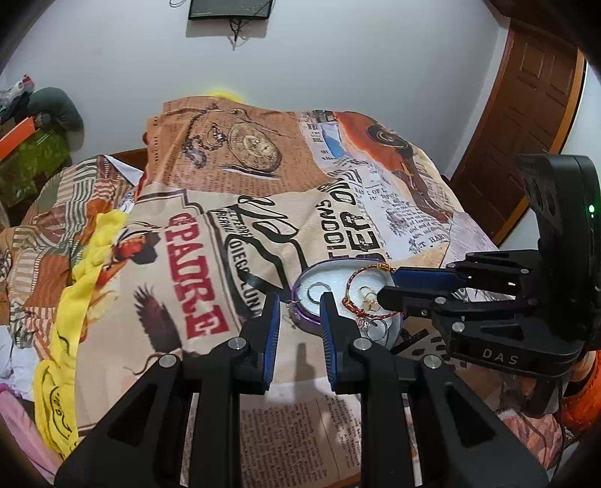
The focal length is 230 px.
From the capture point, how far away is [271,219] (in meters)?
0.288

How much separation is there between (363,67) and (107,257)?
1.517m

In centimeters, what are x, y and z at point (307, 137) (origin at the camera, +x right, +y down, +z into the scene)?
(1.6, -29.9, 61.2)

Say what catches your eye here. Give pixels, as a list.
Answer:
- wooden door (526,124)
- yellow cloth (79,285)

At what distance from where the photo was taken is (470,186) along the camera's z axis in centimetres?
165.6

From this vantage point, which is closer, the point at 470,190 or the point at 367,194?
the point at 367,194

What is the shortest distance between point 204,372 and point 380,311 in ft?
0.549

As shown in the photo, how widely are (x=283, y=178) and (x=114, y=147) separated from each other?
4.247 ft

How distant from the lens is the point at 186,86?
91.5cm

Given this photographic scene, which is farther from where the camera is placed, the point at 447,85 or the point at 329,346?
the point at 447,85

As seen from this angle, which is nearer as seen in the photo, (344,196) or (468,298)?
(468,298)

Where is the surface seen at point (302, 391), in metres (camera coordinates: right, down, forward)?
(0.001, 0.116, 0.152)

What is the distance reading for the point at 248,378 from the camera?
6.6 centimetres

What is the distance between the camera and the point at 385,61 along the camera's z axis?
1.053m

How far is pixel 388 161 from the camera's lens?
57.2cm

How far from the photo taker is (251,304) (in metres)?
0.200

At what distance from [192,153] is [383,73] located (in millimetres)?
1389

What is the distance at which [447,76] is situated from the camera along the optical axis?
114.9 centimetres
